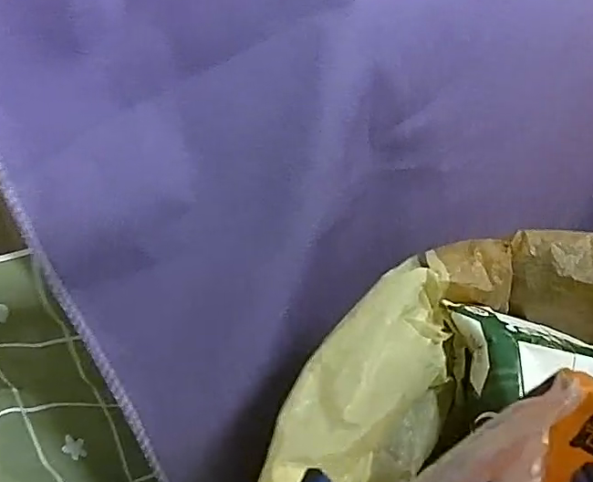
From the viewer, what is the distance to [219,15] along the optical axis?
200mm

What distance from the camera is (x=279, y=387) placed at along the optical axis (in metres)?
0.21

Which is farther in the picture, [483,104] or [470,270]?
[483,104]

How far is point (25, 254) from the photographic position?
0.656ft

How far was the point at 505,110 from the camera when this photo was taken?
0.29 m

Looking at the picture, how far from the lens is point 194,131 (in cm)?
20.4

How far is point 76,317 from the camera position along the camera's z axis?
0.20 m

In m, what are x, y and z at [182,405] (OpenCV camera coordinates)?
(-0.044, 0.059, 0.203)

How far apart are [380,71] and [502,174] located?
0.12 meters

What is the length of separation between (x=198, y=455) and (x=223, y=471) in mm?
11

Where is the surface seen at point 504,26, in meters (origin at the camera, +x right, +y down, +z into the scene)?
(0.102, -0.119, 0.273)

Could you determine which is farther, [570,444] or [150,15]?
[150,15]

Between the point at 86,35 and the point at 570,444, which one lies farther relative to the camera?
the point at 86,35

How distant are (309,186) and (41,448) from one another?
174 millimetres

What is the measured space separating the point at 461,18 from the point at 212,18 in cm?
11.9

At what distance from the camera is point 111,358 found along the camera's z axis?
20.3 centimetres

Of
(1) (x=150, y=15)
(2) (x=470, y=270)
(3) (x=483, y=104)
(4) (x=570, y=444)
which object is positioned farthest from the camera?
(3) (x=483, y=104)

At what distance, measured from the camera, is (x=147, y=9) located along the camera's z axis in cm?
19.6

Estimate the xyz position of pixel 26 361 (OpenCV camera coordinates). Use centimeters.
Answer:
(-12.6, 4.7, 23.1)

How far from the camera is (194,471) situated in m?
0.20

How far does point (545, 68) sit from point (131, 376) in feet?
0.94

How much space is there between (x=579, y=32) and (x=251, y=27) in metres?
0.27

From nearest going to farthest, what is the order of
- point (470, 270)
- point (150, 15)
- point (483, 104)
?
point (470, 270)
point (150, 15)
point (483, 104)
